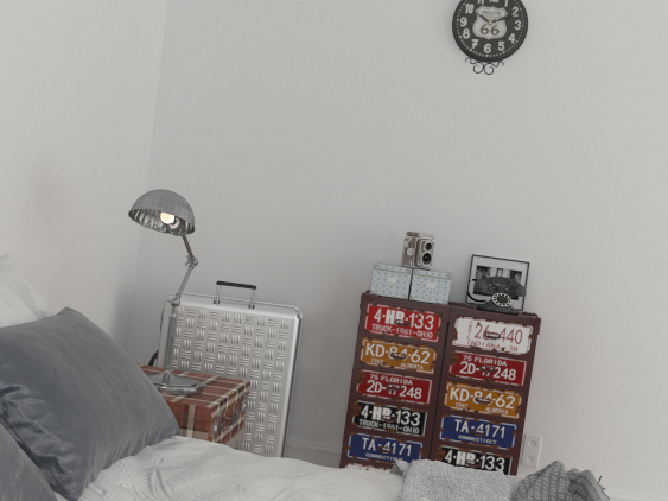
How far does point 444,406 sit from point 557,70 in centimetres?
153

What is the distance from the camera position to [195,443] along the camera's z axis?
300 centimetres

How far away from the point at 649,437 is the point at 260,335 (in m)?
1.76

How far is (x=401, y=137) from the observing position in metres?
4.69

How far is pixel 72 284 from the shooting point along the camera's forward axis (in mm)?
4063

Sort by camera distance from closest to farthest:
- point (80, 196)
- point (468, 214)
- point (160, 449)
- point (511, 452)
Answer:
1. point (160, 449)
2. point (80, 196)
3. point (511, 452)
4. point (468, 214)

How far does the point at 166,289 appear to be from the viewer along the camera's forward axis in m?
4.83

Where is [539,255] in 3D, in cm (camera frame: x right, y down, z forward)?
(90, 2, 463)

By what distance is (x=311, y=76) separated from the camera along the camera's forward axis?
473 cm

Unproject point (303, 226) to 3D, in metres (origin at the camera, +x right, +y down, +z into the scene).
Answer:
(-0.14, -0.11, 4.75)

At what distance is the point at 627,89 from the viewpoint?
180 inches

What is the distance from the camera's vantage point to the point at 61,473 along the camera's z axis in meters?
2.28

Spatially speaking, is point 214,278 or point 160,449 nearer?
point 160,449

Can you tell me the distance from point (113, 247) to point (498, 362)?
67.0 inches

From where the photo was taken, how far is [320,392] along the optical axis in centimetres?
475

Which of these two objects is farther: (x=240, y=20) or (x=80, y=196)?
(x=240, y=20)

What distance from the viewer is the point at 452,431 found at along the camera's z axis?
4.40 metres

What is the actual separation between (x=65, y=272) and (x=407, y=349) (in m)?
1.43

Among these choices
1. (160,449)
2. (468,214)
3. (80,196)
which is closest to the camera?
(160,449)

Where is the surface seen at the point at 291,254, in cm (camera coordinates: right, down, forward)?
(-19, 2, 476)

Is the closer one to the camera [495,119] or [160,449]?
[160,449]

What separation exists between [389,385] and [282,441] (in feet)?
1.76

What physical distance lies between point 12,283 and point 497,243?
7.77 ft
